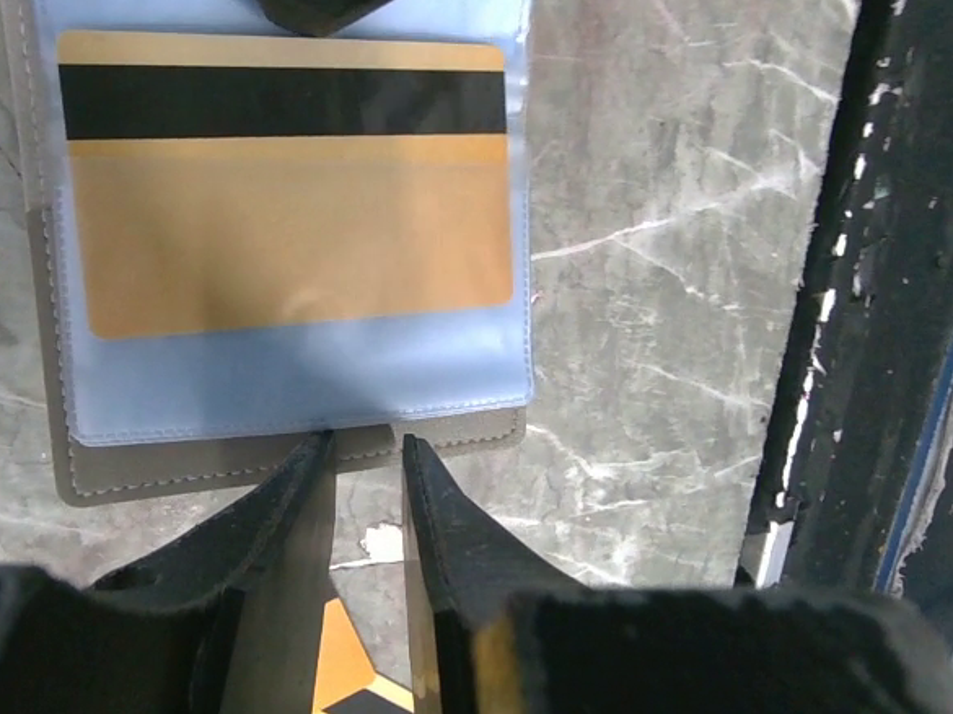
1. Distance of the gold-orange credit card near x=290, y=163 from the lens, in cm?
13.3 cm.
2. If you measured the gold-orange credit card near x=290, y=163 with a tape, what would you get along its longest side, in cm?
8.4 cm.
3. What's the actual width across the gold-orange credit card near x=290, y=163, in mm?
53 mm.
